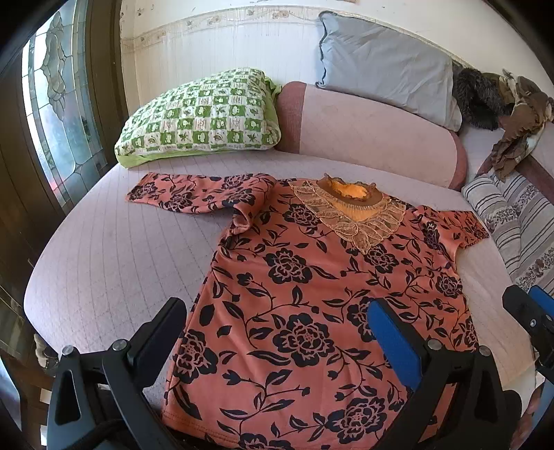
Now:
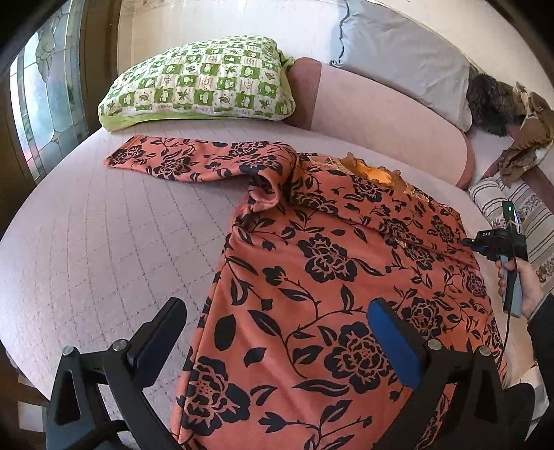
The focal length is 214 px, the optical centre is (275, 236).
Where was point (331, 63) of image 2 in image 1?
[316, 84]
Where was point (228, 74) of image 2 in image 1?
[218, 115]
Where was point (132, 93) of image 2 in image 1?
[142, 137]
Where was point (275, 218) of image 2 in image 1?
[251, 238]
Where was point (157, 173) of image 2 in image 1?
[167, 207]
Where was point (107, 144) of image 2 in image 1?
[126, 180]
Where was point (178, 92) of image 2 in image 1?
[179, 135]
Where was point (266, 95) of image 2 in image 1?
[252, 130]
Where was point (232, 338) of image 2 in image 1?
[210, 318]
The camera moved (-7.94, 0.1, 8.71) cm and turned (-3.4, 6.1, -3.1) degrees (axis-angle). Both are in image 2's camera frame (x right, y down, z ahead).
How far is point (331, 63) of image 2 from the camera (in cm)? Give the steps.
In image 1: (316, 84)
Lens distortion: too large to triangulate
Depth ≈ 56.8 cm
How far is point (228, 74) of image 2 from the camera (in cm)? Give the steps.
In image 1: (218, 115)
Lens distortion: too large to triangulate
Depth ≈ 38.0 cm
